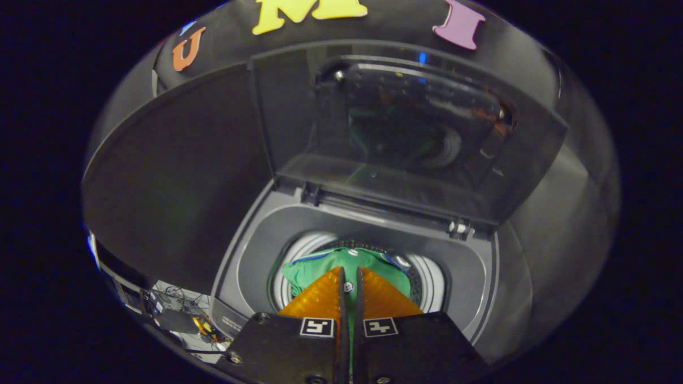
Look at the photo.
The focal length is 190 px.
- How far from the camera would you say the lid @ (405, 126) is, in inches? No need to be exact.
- 8 in
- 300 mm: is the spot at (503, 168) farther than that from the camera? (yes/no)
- No
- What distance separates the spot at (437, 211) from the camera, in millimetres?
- 271 mm
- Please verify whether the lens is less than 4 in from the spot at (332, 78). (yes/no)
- No
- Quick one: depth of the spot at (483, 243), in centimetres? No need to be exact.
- 27 cm
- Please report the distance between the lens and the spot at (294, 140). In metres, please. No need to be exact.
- 0.26 m
